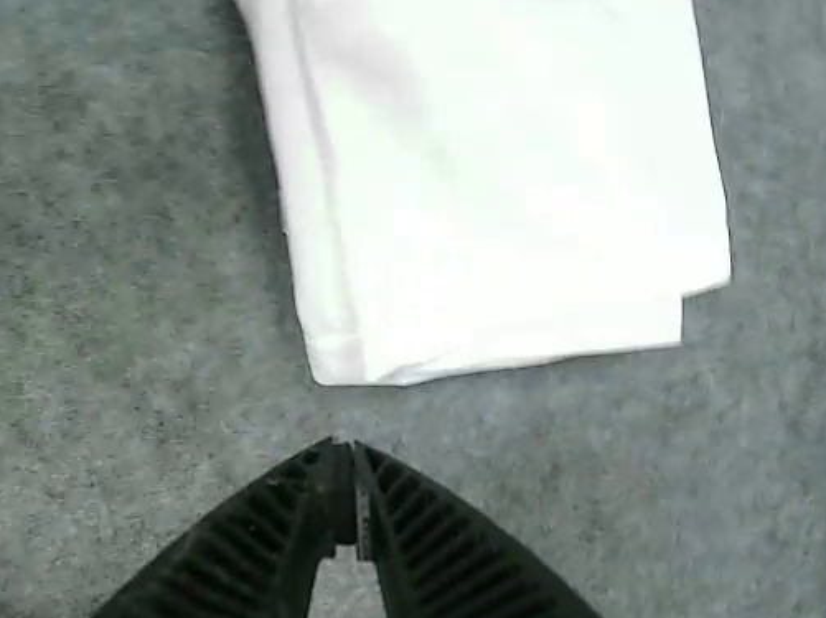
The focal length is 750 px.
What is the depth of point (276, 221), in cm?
24.8
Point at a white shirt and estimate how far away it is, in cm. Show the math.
Location: (487, 170)
Opposite edges: (279, 184), (709, 120)
Size in the image = sqrt((709 - 279)^2 + (184 - 120)^2) = 435 px
True size ≈ 15.7 cm
Distance = focal length * true size / size in the image = 750 * 15.7 / 435 = 27.1 cm
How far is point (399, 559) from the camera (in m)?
0.103
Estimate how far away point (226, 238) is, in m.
0.245
